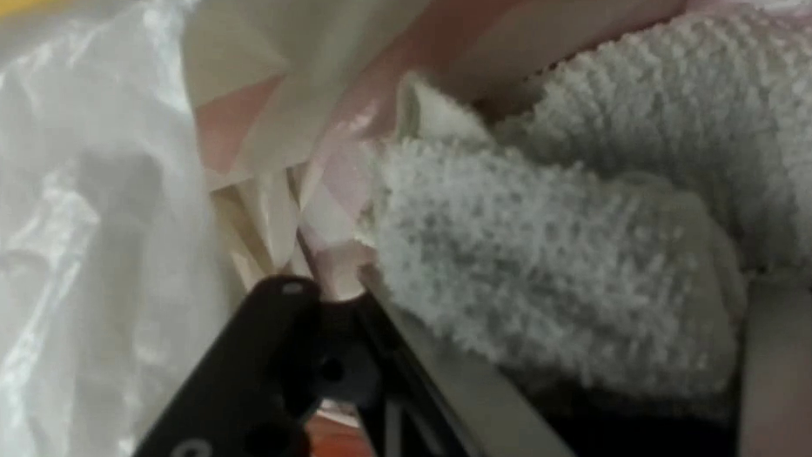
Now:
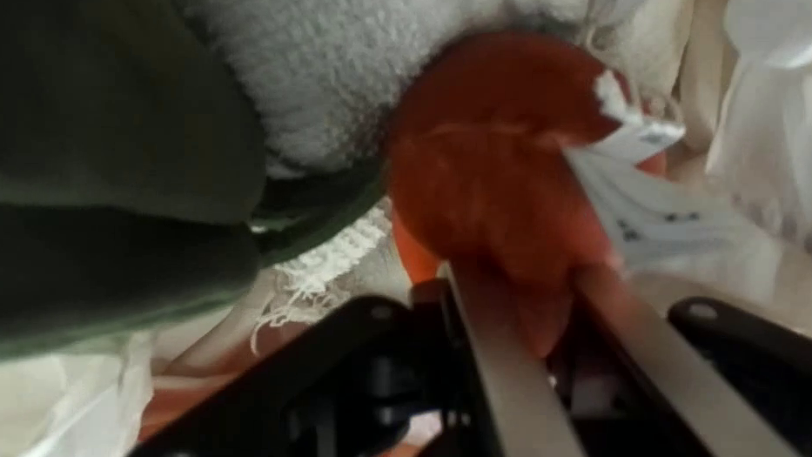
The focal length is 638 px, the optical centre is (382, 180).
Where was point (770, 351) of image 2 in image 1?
on the gripper
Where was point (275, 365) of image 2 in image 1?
on the gripper
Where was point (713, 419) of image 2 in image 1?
on the gripper
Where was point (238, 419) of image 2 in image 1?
on the gripper
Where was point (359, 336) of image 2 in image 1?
on the gripper
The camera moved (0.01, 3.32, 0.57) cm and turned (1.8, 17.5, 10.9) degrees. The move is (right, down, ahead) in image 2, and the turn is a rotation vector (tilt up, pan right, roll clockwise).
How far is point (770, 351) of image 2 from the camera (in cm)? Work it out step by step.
Same point in image 1: it moves with the camera, so can't triangulate
Depth ≈ 10.1 cm
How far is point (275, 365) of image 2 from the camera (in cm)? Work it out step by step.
Same point in image 1: it moves with the camera, so can't triangulate
Depth ≈ 10.4 cm
